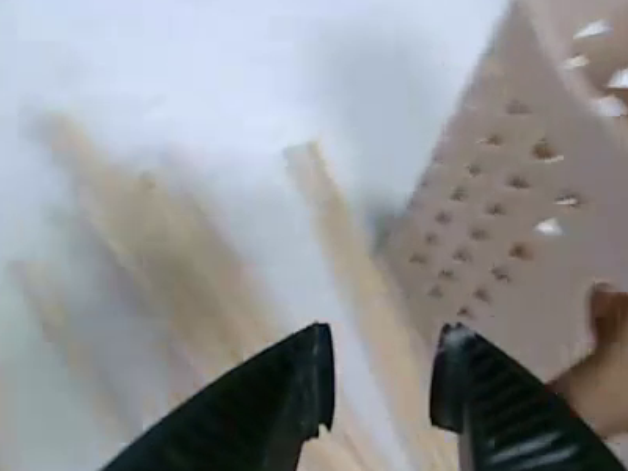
So is pixel (347, 24) further from the camera than 90 cm, would you say?
1. Yes
2. No

2

So is pixel (427, 200) further from the camera than 10 cm, would you say?
1. Yes
2. No

1

So is pixel (379, 156) further from the camera than 15 cm, would you say?
1. No
2. Yes

2

So is pixel (32, 332) further from the camera than 20 cm, would you say?
1. No
2. Yes

2

So is pixel (49, 208) further from the camera than 14 cm, would you say?
1. Yes
2. No

1

So is pixel (275, 358) further from the camera than 6 cm, would you say?
1. Yes
2. No

1

dist pixel (427, 200) to pixel (275, 358)?
1. 14.3 cm
2. 9.4 cm
3. 6.2 cm
4. 4.0 cm

1

